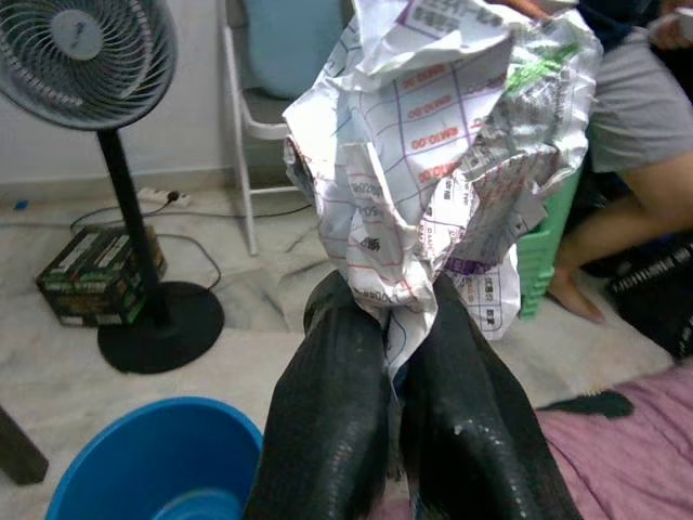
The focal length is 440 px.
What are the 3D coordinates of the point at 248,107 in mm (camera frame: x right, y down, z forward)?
(-257, -400, 1167)

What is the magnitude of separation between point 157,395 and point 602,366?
102.4cm

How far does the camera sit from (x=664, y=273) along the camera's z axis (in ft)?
3.407

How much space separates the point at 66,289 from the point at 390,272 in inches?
43.24

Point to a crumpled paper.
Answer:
[433,153]

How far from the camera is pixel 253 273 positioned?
122.0cm

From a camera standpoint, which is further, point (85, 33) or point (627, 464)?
point (85, 33)

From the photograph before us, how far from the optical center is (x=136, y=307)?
105.3cm

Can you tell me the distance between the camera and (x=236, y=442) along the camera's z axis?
2.181 ft

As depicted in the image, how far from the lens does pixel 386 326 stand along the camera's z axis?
6.6 centimetres

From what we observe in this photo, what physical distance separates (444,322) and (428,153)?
0.082 ft

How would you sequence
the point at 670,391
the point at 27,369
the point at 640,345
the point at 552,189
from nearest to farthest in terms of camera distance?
the point at 552,189
the point at 670,391
the point at 27,369
the point at 640,345

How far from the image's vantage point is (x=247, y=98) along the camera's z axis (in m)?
1.221

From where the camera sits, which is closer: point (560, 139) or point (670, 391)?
point (560, 139)

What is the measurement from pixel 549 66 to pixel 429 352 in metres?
0.052

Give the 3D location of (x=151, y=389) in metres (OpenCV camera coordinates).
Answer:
(-0.413, 0.281, 0.933)

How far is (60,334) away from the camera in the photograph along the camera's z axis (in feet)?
3.350

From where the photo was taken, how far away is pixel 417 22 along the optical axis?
63 mm
